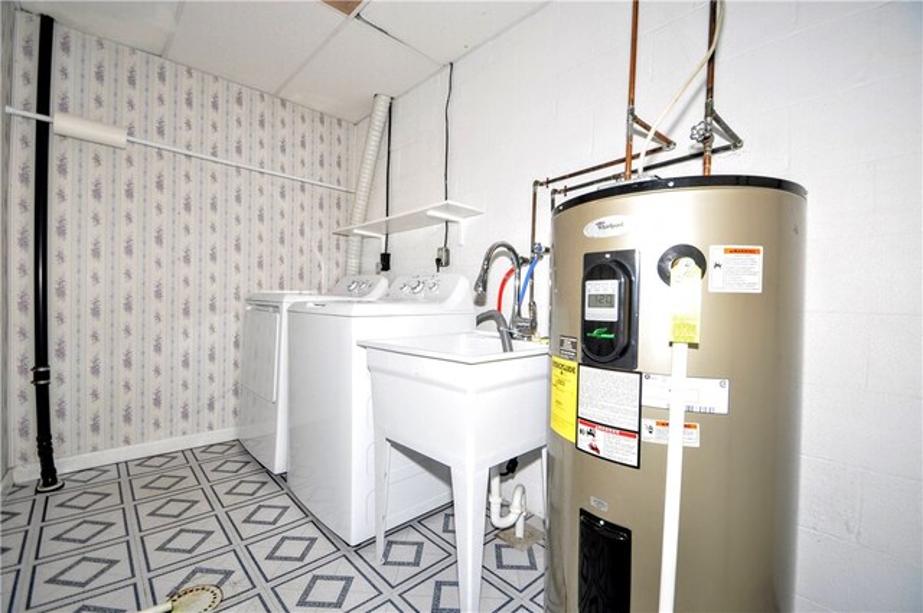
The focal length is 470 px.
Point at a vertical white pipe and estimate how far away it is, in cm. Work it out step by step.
Location: (674, 476)
Edges: (665, 612), (679, 344)
Size in the image = sqrt((679 - 665)^2 + (612 - 344)^2) = 268 px
Real size ≈ 62.0 cm
Depth = focal length * real size / size in the image = 470 * 62.0 / 268 = 108.7 cm
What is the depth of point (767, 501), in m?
1.142
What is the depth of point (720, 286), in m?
1.104
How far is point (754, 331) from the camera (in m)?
1.116
